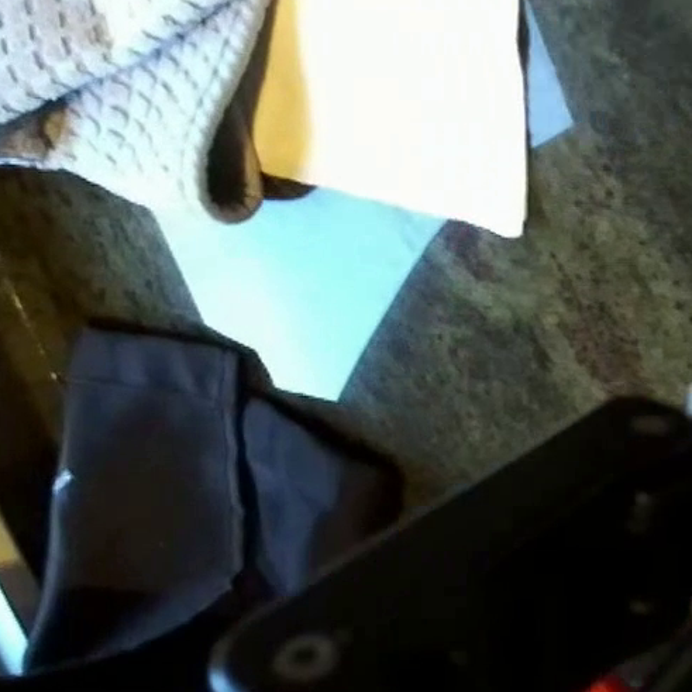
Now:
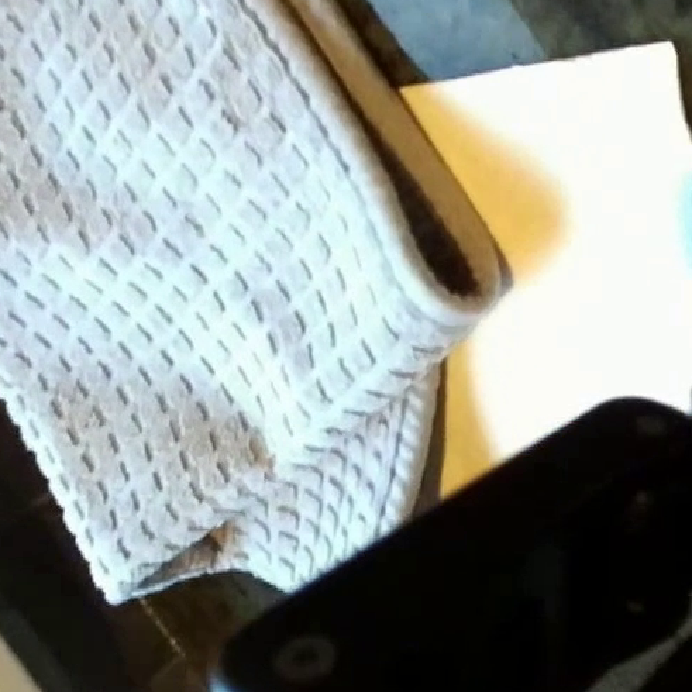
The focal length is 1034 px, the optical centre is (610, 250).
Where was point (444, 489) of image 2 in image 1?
[260, 110]
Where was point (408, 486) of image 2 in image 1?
[226, 85]
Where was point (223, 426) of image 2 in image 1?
[73, 8]
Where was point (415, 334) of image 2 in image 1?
out of view
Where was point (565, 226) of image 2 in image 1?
out of view
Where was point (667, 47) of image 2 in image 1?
out of view
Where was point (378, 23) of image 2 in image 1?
out of view
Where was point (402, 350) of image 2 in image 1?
out of view
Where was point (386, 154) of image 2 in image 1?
out of view
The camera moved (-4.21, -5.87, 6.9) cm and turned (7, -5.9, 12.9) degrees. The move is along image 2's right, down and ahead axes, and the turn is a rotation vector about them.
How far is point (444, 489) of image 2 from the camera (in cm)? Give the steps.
Same point in image 1: (260, 110)
Lens distortion: small
Corrected for the turn = (260, 110) rotated by (-7, 5.9, -12.9) degrees = (368, 305)
Disparity in y = 305 − 489 = -184 px
Pixels from centre = 305 − 250 = 55 px
Depth = (focal length × move down − pixels from centre × move ahead) / disparity = (1034 × (-5.87) − 55 × 6.9) / (-184) = (-6069.58 − 379.5) / (-184) = -6449.08 / (-184) = 35.0 cm
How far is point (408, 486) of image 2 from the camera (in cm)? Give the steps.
Same point in image 1: (226, 85)
Lens distortion: small
Corrected for the turn = (226, 85) rotated by (-7, 5.9, -12.9) degrees = (333, 289)
Disparity in y = 289 − 486 = -197 px
Pixels from centre = 289 − 250 = 39 px
Depth = (focal length × move down − pixels from centre × move ahead) / disparity = (1034 × (-5.87) − 39 × 6.9) / (-197) = (-6069.58 − 269.1) / (-197) = -6338.68 / (-197) = 32.2 cm
